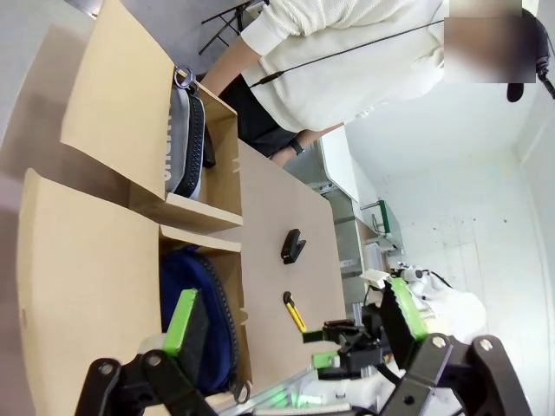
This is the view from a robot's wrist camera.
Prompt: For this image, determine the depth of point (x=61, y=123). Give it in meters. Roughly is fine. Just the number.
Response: 0.35

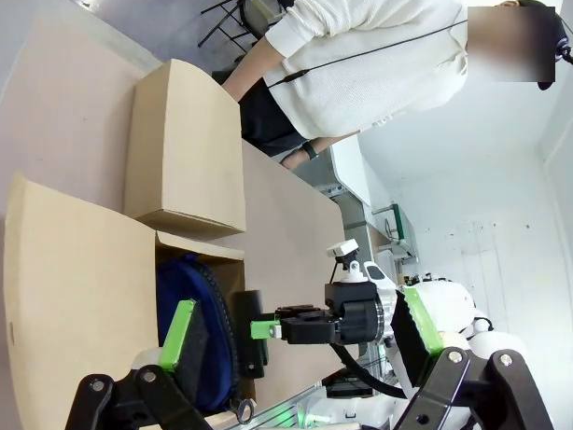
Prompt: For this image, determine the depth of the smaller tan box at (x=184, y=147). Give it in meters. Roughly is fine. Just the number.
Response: 0.44

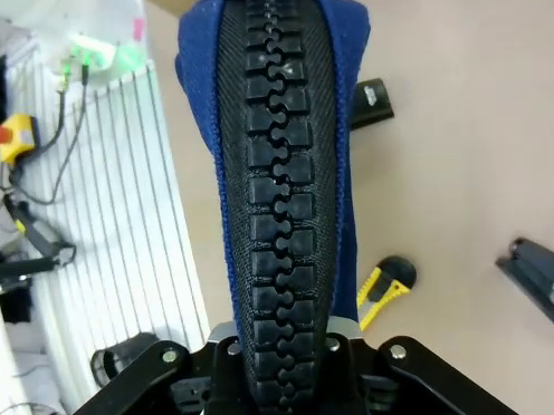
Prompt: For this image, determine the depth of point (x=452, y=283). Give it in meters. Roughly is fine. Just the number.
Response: 0.34

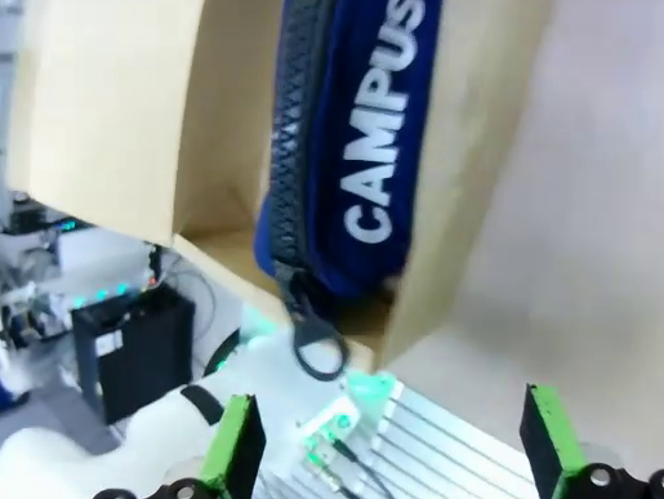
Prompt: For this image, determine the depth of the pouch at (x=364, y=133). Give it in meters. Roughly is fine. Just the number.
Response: 0.26

